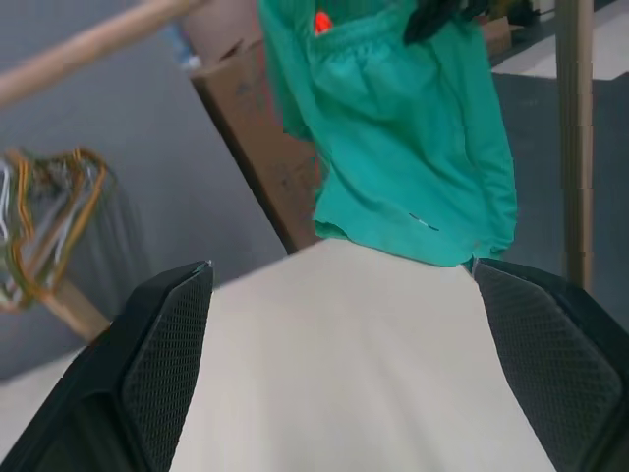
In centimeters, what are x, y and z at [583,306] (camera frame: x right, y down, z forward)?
(4.9, 1.2, 7.0)

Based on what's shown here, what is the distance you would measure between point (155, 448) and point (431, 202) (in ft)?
1.324

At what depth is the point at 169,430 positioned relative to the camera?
0.072 metres

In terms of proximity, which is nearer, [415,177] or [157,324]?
[157,324]

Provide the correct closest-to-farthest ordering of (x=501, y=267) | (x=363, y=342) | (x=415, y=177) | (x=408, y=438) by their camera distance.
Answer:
1. (x=501, y=267)
2. (x=408, y=438)
3. (x=363, y=342)
4. (x=415, y=177)

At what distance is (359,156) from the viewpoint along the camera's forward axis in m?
0.470

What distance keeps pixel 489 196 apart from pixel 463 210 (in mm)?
31

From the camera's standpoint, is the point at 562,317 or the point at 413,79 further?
the point at 413,79

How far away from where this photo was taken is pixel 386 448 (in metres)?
0.268

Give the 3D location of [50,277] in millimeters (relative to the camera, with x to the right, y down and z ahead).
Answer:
(-295, 44, 428)

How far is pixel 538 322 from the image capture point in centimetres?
7.7

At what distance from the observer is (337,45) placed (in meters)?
0.420

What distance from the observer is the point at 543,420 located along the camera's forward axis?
0.077m

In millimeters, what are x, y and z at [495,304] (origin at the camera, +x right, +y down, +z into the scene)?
(44, 16, 95)

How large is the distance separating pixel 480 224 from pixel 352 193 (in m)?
0.148

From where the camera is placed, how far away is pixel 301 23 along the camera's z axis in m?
0.420

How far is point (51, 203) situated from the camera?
0.502 meters

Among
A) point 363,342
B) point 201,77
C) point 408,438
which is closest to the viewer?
point 408,438

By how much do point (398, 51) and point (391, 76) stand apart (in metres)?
0.026

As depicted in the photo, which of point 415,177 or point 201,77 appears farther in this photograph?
point 201,77

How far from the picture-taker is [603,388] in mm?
60

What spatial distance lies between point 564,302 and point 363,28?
16.23 inches

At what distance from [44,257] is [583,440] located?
1.661 ft
